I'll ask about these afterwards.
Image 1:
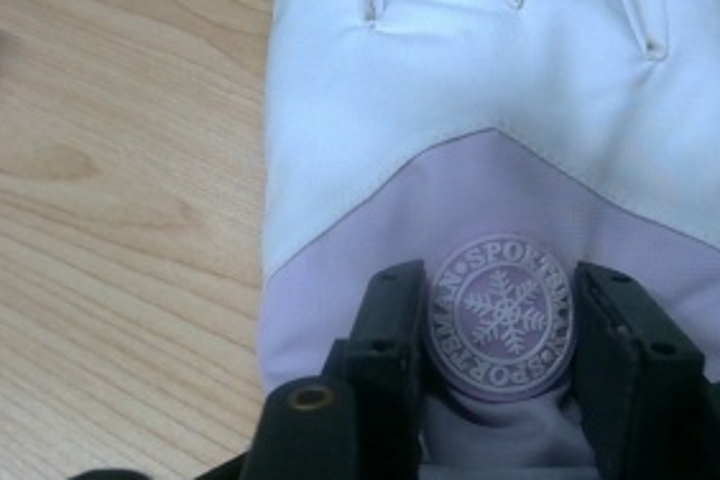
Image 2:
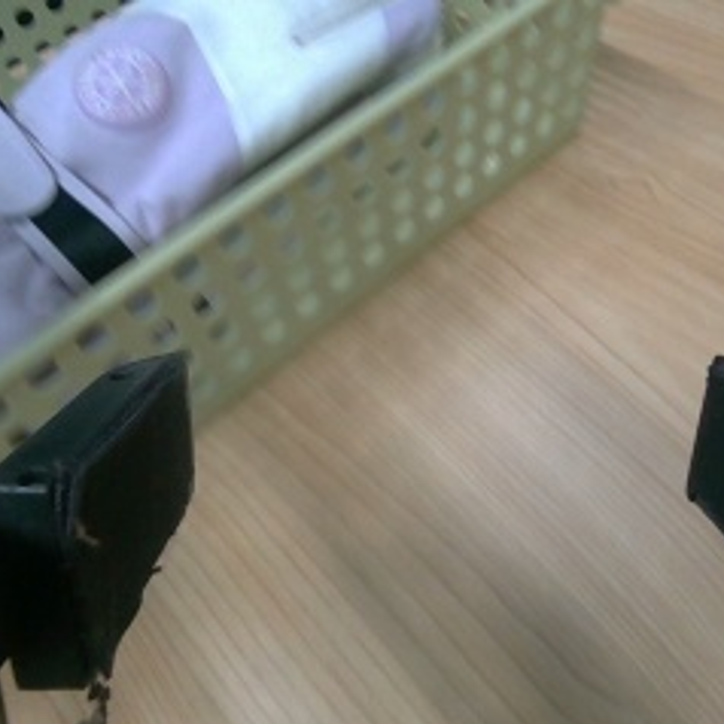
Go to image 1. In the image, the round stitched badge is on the right.
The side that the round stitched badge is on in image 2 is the left.
